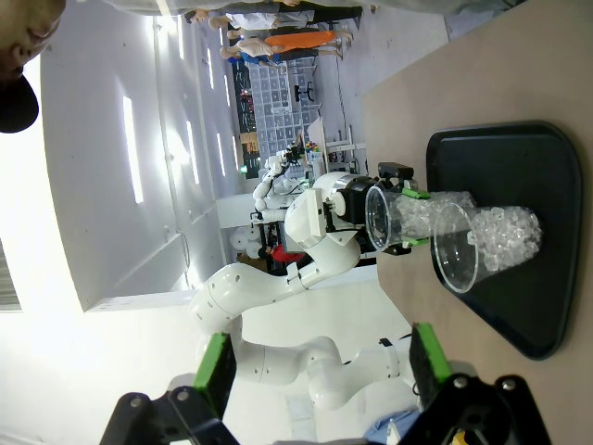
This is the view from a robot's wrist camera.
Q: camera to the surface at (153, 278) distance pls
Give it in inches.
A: 130.7 inches.
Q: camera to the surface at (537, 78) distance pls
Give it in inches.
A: 9.8 inches.
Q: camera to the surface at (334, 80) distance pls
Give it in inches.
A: 185.9 inches.
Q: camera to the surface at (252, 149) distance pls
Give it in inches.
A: 258.9 inches.
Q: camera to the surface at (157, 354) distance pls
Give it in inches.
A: 77.3 inches.
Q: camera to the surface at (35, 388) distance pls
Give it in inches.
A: 75.6 inches.
